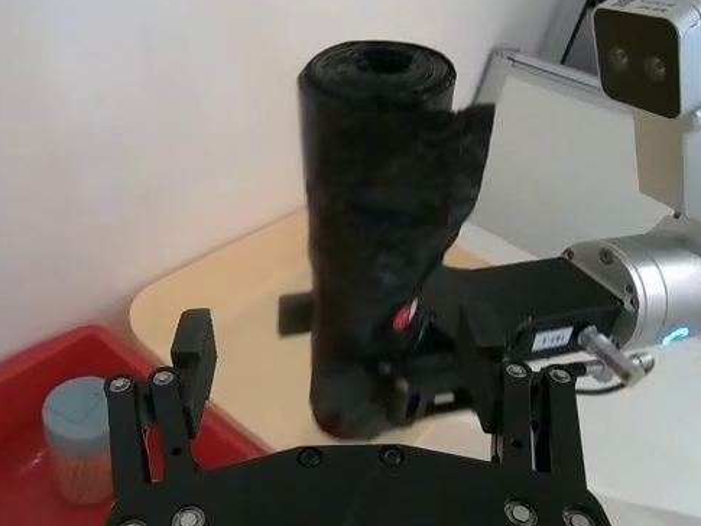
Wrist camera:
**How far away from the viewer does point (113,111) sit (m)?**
0.375

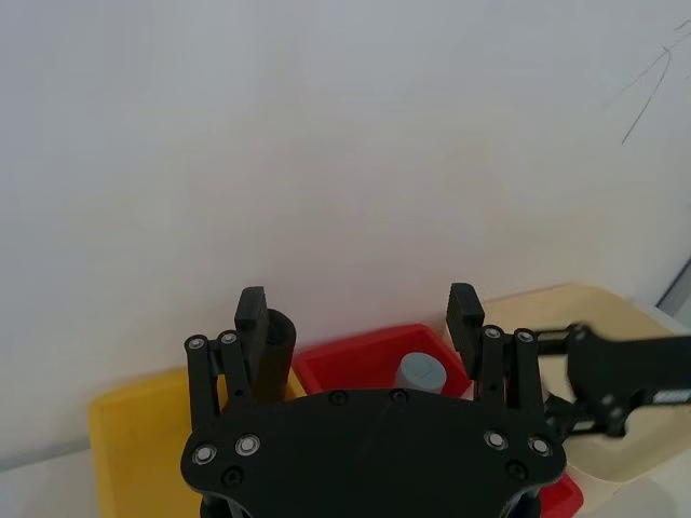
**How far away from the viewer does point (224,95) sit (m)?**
0.297

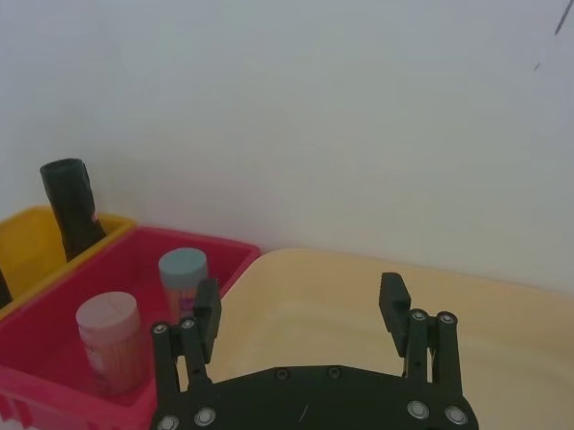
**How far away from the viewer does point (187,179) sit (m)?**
0.463

